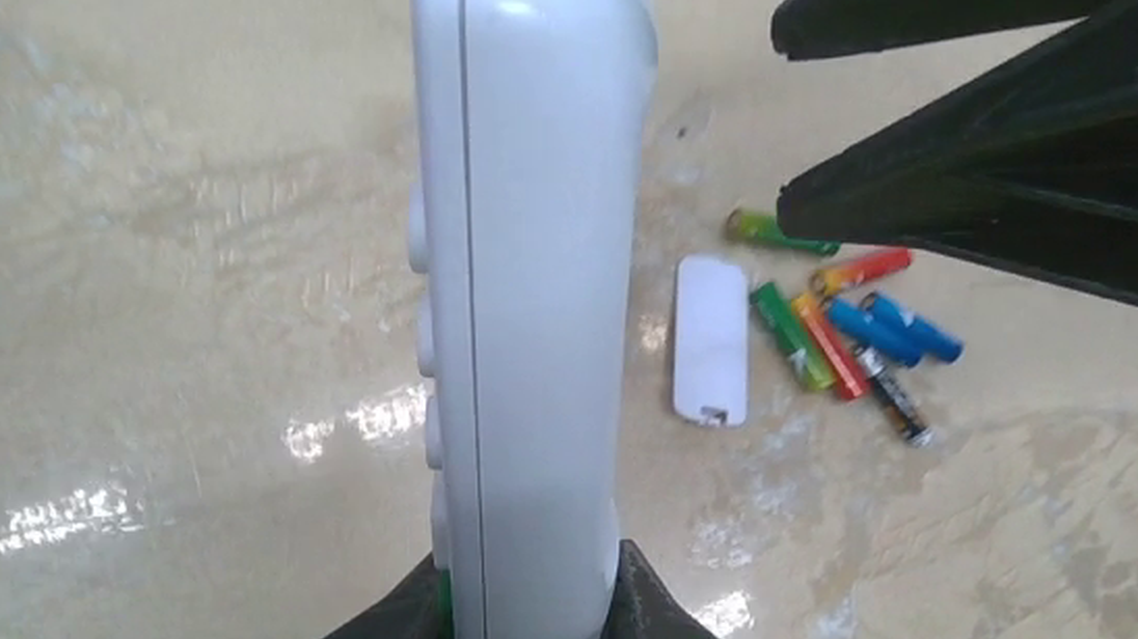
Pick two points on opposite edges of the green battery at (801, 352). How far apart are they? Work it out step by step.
Physical span ≈ 4.3 cm
Edges: (760, 287), (824, 389)
Span in pixels = √((824 - 760)² + (389 - 287)²) = 120 px
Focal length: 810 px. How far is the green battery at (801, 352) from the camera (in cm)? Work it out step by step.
Distance from the camera = focal length · physical span / span in pixels = 810 · 4.3 / 120 = 29.0 cm
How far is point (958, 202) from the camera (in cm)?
14.7
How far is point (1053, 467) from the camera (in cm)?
33.0
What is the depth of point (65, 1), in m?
0.233
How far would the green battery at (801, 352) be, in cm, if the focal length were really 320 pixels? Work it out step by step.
Distance from the camera = focal length · physical span / span in pixels = 320 · 4.3 / 120 = 11.5 cm
